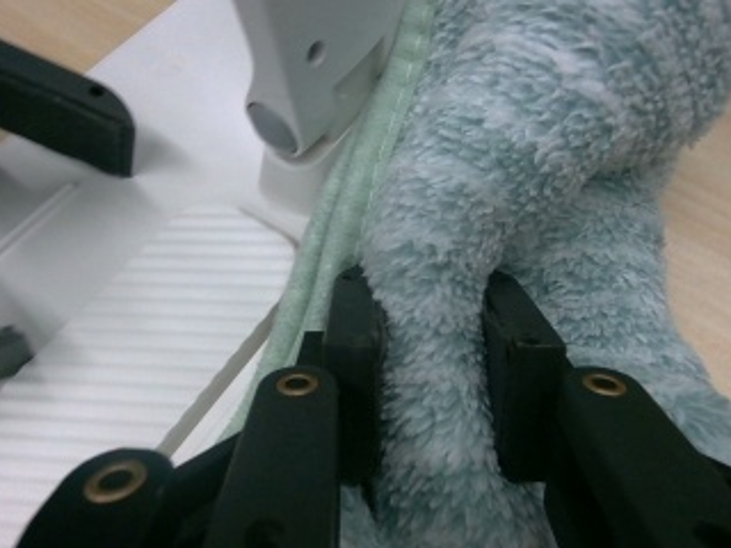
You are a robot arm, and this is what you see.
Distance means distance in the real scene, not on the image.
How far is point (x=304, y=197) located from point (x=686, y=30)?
3.1 in.
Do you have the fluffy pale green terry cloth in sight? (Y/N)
Y.
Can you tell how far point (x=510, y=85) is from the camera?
3.0 in.
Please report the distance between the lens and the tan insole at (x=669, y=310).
Not in the image.
